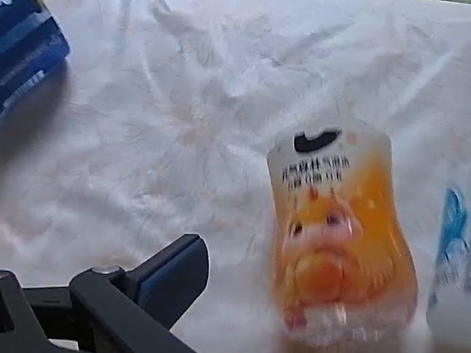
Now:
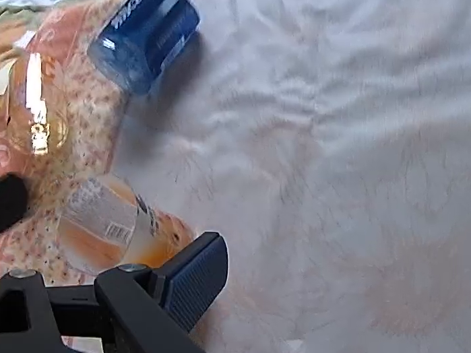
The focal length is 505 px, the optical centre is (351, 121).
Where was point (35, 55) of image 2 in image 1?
out of view
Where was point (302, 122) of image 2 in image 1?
hidden
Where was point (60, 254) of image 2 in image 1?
out of view
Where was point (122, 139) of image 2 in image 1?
out of view
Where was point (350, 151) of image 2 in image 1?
[211, 340]
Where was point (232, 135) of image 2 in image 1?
[64, 249]
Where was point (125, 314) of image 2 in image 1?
on the gripper
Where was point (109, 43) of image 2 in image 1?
out of view
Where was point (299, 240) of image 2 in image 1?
out of view
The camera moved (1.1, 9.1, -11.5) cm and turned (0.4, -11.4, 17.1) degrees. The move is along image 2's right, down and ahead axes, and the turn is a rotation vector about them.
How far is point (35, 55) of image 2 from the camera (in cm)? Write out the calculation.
Match in image 1: out of view, so can't triangulate
Estimated depth ~ 41.3 cm
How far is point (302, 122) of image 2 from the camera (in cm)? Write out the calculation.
Match in image 1: hidden, so can't triangulate
Estimated depth ~ 35.0 cm
